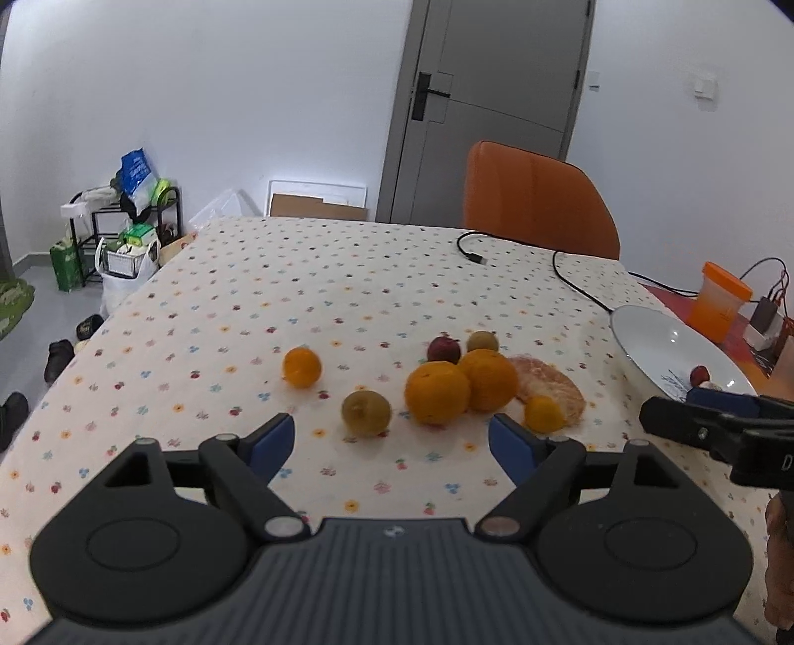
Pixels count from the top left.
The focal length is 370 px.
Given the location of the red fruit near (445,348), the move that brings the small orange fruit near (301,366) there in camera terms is 0.094 metres to the right, 0.010 metres up and 0.042 metres forward.
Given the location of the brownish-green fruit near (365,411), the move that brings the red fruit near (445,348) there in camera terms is 0.052 metres to the left, 0.031 metres down and 0.068 metres back.
